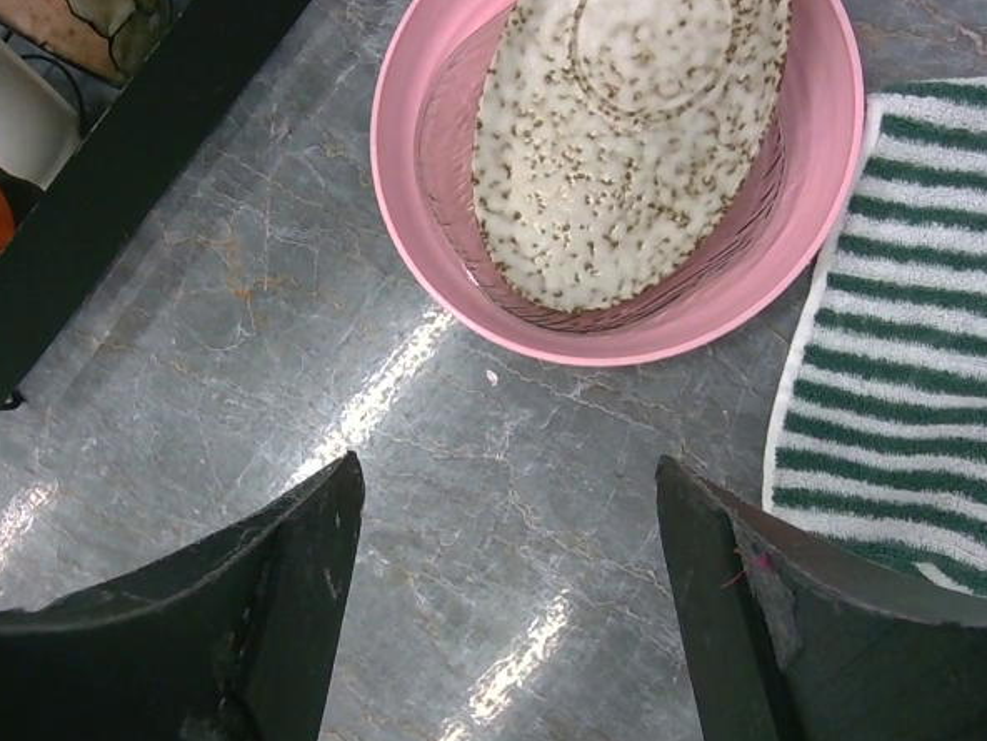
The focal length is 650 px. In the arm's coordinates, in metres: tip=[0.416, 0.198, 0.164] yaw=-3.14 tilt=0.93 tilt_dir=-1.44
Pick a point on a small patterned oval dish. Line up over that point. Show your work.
Small patterned oval dish: at (629, 99)
Where the gripper would land: (567, 447)
Offset right in the image ≈ 0.029 m
Offset up in the image ≈ 0.142 m
Image right, in the arm's axes = (cos(yaw), sin(yaw)) = (cos(-3.14), sin(-3.14)) = (-1.000, -0.002)
Image up, in the arm's axes = (-sin(yaw), cos(yaw)) = (0.002, -1.000)
Move = offset right · image right + offset up · image up = 0.029 · (-1.000, -0.002) + 0.142 · (0.002, -1.000) = (-0.029, -0.142) m
New position = tip + move = (0.416, 0.198) + (-0.029, -0.142) = (0.387, 0.056) m
Distance to move = √((-0.029)² + (-0.142)²) = 0.145 m
Lined up before moving (within 0.02 m)? 0.145 ≥ 0.02, so no
